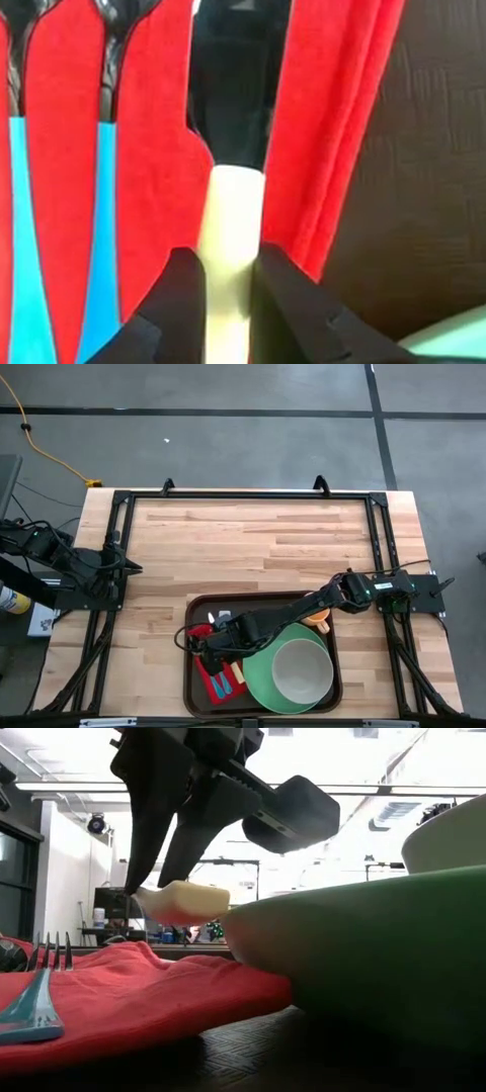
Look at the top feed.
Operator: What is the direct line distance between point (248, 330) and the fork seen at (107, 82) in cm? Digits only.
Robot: 9.3
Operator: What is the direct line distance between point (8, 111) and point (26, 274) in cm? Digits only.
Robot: 5.7
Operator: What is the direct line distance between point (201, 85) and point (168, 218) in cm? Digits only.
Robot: 6.9
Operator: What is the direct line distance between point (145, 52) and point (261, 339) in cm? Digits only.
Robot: 9.6
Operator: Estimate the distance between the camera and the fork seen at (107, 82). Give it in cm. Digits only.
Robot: 14.7
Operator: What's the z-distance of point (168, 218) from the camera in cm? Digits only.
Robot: 15.8
